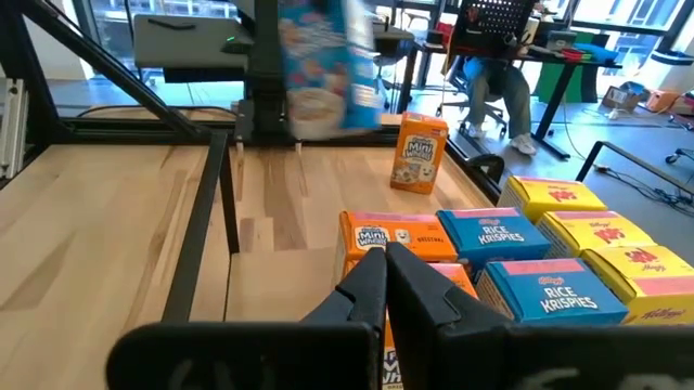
[request] please estimate depth for point column 564, row 150
Tell me briefly.
[reply] Depth: 314.6 centimeters.
[request] Which has the lower depth value, point column 297, row 147 or point column 627, row 185? Answer in a sentence.
[reply] Point column 297, row 147 is closest.
[request] Which is farther out, point column 381, row 129 or point column 159, row 99? Answer in a sentence.
[reply] I think point column 381, row 129.
[request] Distance, point column 159, row 99 to point column 381, row 129? Answer in a sentence.
[reply] It comes to 42.8 centimeters.
[request] how far is it point column 627, row 185 to point column 285, row 27
Tell me briefly.
[reply] roughly 327.1 centimeters
[request] quick check: point column 656, row 140 or point column 285, row 27 closer to cam? Answer in a sentence.
[reply] The closer one is point column 285, row 27.
